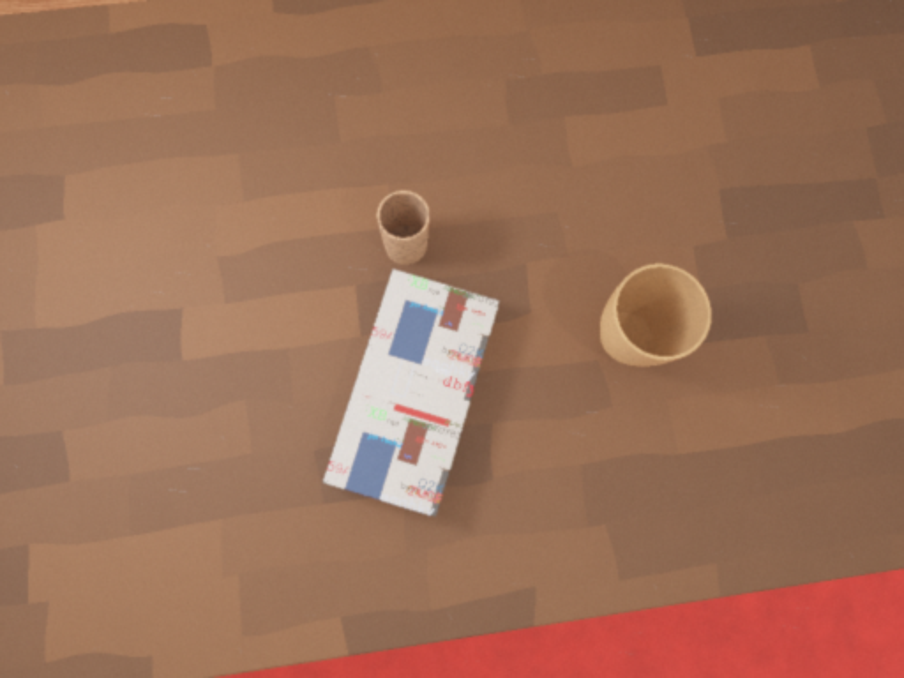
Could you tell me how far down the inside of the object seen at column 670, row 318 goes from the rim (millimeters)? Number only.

109

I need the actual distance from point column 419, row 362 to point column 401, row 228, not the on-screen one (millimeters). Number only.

151

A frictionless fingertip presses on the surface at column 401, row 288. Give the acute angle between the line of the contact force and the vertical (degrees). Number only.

0

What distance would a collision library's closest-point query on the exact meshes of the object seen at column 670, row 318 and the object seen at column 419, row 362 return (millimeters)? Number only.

98

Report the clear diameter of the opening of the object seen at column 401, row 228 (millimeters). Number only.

44

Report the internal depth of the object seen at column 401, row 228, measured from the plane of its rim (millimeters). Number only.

80

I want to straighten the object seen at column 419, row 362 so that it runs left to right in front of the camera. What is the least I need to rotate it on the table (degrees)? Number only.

73

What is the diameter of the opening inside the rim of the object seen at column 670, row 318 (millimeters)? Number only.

80

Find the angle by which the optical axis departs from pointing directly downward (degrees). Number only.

11

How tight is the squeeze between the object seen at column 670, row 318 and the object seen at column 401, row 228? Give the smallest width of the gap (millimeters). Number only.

179

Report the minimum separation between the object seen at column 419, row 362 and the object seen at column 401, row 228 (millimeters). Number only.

16

